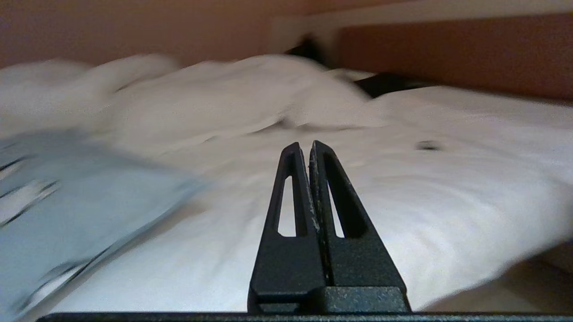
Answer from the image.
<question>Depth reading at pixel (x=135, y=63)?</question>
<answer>137.1 centimeters</answer>
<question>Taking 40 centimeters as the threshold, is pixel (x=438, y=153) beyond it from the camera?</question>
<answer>yes</answer>
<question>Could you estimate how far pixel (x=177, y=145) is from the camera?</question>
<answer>95.4 centimeters</answer>
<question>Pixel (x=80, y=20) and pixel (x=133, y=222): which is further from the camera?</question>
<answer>pixel (x=80, y=20)</answer>
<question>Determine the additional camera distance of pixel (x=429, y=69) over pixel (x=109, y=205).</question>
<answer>106.7 centimeters</answer>
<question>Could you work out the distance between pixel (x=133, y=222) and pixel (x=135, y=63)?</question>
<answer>116.9 centimeters</answer>
